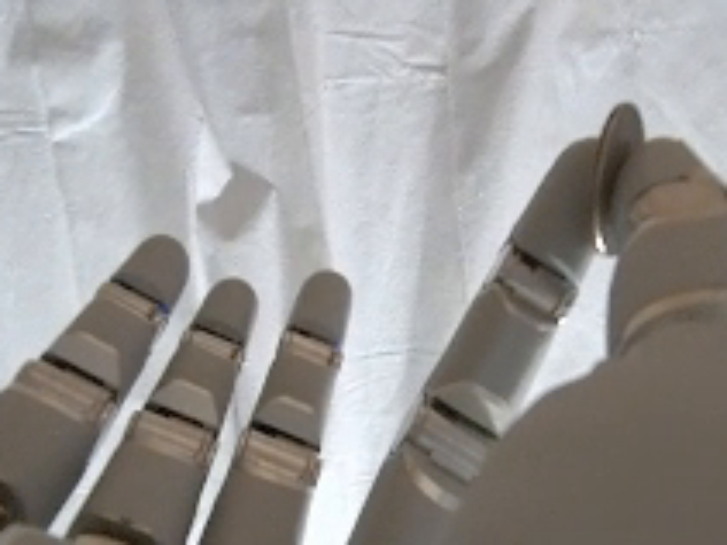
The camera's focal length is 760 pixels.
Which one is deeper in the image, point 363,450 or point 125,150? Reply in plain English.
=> Point 363,450.
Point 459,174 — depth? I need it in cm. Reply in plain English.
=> Maybe 74.2 cm.
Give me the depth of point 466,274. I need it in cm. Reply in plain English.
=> Close to 74.7 cm.
